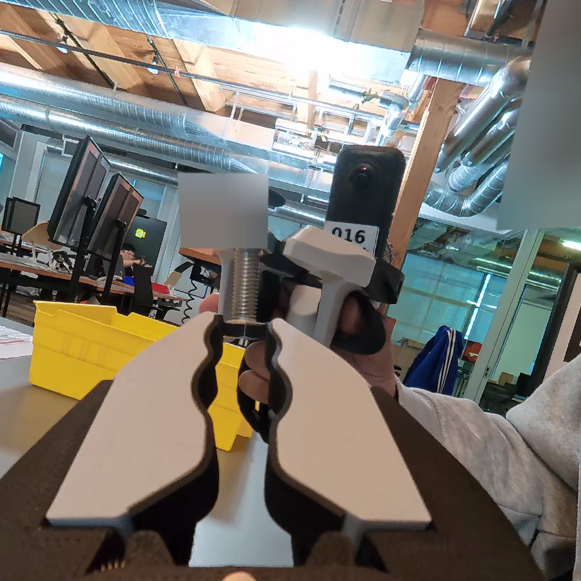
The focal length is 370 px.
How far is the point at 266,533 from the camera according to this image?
0.889ft

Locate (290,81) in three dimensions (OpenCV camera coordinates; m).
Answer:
(-0.061, -2.204, 4.443)

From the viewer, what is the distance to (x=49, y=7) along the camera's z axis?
290.1 cm

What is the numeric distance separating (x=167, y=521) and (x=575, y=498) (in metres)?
0.375

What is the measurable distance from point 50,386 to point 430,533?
0.474 m

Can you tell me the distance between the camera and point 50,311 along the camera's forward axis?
1.408ft

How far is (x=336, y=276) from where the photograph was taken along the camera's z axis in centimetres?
15.8

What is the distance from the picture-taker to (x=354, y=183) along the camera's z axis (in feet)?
0.885

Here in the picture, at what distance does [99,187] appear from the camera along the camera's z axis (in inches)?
48.68

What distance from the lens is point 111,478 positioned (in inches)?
2.42

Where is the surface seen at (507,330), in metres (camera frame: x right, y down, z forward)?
(2.127, 0.456, 3.948)

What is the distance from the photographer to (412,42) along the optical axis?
2.552 m

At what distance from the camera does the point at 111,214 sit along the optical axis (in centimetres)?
141.0

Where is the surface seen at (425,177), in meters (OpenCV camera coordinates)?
(0.950, -0.775, 3.002)

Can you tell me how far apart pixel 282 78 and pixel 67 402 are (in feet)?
15.379

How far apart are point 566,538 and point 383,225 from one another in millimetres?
285
